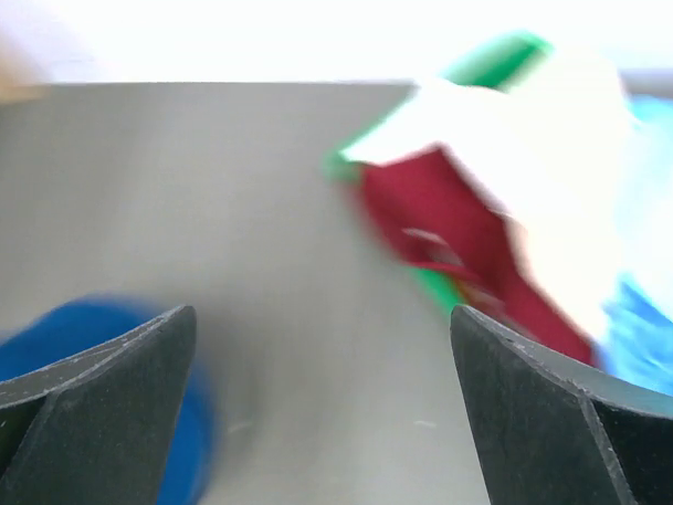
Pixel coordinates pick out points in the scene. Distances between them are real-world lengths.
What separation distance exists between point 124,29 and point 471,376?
56.0cm

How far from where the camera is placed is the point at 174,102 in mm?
556

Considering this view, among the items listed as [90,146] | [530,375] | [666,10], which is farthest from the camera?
[90,146]

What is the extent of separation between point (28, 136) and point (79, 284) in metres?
0.249

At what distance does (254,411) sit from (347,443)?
9.1 centimetres

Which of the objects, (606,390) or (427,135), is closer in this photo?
(606,390)

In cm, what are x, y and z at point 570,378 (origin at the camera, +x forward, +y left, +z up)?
(8.6, -4.7, -2.5)

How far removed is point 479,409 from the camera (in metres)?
0.122

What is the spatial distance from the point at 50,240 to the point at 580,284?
0.553m

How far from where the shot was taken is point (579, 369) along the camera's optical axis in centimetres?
9.1

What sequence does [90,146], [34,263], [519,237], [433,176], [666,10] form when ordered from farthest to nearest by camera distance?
1. [90,146]
2. [34,263]
3. [666,10]
4. [433,176]
5. [519,237]

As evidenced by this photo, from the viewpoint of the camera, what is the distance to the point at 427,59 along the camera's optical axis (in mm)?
488

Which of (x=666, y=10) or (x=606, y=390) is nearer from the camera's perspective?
(x=606, y=390)

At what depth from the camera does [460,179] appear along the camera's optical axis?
1.192 feet

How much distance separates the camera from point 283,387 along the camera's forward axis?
1.333 ft

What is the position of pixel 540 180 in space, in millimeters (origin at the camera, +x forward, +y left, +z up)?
(300, -142, 50)

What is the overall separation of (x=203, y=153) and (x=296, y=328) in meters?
0.248

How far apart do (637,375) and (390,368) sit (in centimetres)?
18.9

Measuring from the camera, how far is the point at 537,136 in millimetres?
333

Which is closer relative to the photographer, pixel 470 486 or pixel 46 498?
pixel 46 498

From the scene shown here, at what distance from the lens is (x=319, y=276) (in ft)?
1.447

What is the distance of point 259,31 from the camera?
48.3 cm

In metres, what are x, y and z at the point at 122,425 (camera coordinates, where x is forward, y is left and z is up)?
(0.095, 0.048, -0.039)
